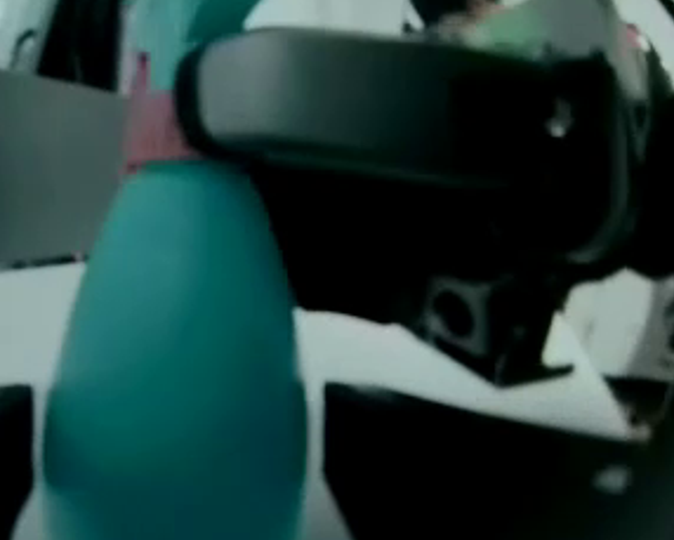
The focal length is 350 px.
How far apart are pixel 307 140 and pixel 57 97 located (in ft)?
1.43

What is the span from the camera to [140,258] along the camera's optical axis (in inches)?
2.50

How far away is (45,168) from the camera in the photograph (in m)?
0.31

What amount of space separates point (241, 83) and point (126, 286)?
0.05 metres

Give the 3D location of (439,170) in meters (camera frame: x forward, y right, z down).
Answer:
(0.070, 0.020, -0.018)

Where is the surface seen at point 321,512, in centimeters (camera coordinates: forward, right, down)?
(14.5, 0.1, 10.3)

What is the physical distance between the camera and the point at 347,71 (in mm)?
61

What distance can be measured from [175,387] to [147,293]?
1.21 inches

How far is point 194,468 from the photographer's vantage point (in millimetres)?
55

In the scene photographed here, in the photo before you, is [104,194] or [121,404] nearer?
[121,404]

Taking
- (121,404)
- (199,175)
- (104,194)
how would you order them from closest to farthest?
(121,404) < (199,175) < (104,194)

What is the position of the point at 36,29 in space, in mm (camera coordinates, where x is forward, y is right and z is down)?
(661, -866, -763)

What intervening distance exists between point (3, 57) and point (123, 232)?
120.6 cm

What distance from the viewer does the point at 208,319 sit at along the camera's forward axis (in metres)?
0.07

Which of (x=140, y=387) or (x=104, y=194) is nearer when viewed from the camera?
(x=140, y=387)

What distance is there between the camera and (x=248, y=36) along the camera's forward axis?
0.183 ft

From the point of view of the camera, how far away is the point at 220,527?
0.184ft

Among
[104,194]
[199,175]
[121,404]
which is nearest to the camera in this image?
[121,404]

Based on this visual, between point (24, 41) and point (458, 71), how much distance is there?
1.28 metres

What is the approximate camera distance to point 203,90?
59 mm

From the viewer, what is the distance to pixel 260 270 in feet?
0.25

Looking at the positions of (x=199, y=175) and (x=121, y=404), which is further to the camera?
(x=199, y=175)

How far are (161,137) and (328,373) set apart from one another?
0.22m
